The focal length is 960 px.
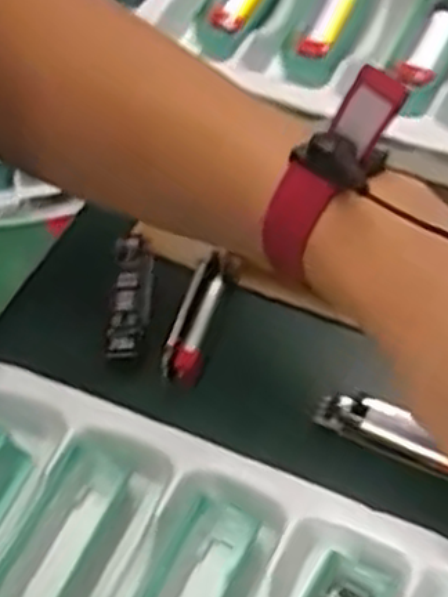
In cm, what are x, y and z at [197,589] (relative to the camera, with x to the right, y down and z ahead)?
(-1.0, 11.5, 37.6)

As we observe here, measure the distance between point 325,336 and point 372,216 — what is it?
0.136 metres

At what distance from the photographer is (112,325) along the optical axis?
0.436 meters

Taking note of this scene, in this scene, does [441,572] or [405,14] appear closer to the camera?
[441,572]

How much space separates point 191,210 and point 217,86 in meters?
0.049

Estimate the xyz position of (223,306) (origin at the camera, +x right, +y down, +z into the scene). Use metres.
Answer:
(0.000, 0.004, 0.463)

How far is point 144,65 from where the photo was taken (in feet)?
1.194

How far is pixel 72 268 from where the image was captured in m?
0.453

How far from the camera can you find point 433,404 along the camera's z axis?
32.2 centimetres

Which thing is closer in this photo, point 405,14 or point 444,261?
point 444,261

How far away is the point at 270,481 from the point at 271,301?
0.349ft

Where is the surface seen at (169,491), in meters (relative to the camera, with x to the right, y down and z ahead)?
(-0.022, 0.077, 0.381)

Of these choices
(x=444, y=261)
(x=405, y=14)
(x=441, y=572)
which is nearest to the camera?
(x=444, y=261)

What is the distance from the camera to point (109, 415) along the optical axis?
0.396m

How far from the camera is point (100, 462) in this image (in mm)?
396

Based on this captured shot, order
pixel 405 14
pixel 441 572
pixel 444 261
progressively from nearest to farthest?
pixel 444 261
pixel 441 572
pixel 405 14

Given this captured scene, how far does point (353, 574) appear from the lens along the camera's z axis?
353mm

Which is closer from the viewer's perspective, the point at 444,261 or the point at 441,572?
the point at 444,261

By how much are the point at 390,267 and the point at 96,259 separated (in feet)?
0.589

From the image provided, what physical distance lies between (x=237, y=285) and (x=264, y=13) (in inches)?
5.54

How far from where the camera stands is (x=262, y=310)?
17.98 inches

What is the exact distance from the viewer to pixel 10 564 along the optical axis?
368mm

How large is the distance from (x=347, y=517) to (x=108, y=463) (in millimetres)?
103
